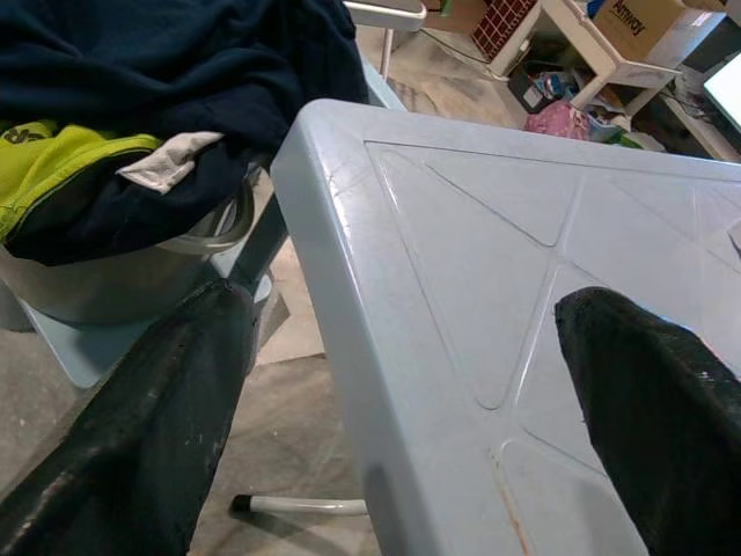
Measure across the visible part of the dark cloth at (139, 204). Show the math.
Real size ~ 16.5 cm
Edge pixels: (12, 234), (242, 180)
Size in the image = sqrt((242 - 12)**2 + (234 - 180)**2) = 236 px
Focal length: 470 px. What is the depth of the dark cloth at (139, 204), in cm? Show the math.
Distance = focal length * real size / size in the image = 470 * 16.5 / 236 = 32.9 cm
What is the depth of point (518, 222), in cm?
24.4
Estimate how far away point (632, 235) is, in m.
0.30
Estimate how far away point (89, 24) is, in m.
0.36
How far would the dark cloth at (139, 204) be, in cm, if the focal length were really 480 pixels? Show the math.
Distance = focal length * real size / size in the image = 480 * 16.5 / 236 = 33.6 cm
